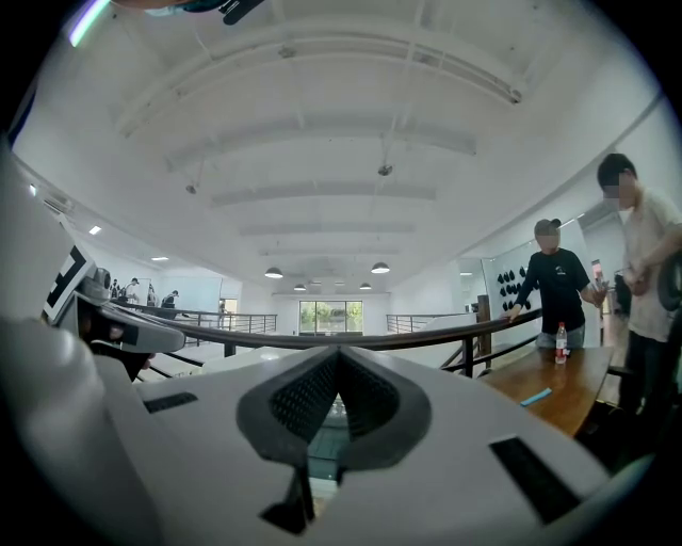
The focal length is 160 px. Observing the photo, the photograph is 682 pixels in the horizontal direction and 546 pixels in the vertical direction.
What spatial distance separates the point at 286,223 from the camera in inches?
172.04

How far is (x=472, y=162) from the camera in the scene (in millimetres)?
1992

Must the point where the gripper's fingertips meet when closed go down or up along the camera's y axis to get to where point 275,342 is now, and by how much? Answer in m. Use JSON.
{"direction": "down", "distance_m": 0.339}

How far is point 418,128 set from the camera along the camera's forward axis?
1739mm

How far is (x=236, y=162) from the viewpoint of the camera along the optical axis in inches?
88.57

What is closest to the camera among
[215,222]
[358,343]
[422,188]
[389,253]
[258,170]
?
[358,343]

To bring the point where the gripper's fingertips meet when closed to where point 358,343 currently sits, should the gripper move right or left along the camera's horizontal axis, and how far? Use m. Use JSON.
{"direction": "right", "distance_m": 0.095}

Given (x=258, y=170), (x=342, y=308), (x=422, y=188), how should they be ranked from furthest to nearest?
(x=342, y=308)
(x=422, y=188)
(x=258, y=170)

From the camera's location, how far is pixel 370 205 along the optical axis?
144.17 inches

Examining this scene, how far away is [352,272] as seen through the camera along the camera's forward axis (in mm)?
6895

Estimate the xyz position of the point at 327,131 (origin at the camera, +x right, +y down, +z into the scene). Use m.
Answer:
(-0.201, -1.958, 1.861)

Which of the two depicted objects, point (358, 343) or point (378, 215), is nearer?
point (358, 343)

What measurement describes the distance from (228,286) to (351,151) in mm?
6037

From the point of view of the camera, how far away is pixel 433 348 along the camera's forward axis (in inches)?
84.14

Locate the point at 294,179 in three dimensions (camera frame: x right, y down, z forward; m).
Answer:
(-0.938, -1.790, 2.882)

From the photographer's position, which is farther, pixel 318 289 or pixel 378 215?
pixel 318 289

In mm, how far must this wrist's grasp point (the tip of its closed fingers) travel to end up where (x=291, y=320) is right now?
7489

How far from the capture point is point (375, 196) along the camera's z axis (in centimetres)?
316.9

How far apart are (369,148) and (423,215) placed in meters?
2.51

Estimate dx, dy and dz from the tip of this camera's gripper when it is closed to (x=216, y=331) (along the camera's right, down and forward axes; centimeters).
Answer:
(-75.1, 32.0, 68.8)

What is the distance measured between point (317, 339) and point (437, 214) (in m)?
3.82

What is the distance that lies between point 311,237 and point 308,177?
7.183ft

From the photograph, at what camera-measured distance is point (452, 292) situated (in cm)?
323.0

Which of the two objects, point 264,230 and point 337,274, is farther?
point 337,274

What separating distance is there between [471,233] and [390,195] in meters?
1.75

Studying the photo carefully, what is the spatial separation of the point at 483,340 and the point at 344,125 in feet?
13.53

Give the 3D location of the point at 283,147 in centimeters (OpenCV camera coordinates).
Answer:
(-93.4, -197.1, 214.5)
